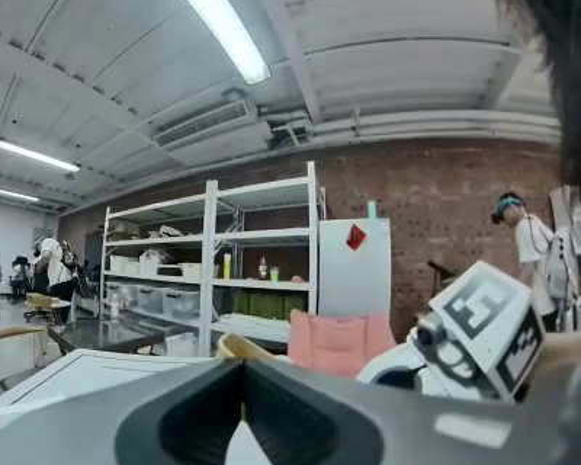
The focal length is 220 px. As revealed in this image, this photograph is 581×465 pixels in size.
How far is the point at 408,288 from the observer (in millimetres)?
2102

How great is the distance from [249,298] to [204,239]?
742mm

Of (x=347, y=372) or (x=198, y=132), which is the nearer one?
(x=347, y=372)

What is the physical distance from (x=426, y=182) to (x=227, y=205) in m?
2.164

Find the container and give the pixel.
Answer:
[243, 349]

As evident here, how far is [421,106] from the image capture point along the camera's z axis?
234.1cm

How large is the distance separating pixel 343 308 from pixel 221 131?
2.192 meters

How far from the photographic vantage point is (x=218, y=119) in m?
2.122

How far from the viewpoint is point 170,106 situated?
184.1cm

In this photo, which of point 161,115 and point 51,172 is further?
point 51,172

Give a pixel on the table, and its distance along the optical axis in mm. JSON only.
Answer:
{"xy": [82, 379], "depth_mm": 332}

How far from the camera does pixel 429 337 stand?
178mm

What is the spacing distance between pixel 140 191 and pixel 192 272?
2.506 metres

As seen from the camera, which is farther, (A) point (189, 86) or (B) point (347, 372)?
(A) point (189, 86)

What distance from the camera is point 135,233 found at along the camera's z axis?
3.072m

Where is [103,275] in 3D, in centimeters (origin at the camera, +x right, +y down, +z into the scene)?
(-274.9, 61.9, 246.6)

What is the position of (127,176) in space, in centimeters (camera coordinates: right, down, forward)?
(-316.2, -119.6, 351.8)

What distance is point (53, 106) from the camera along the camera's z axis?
1.436 metres

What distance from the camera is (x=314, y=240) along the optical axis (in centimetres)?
172.6
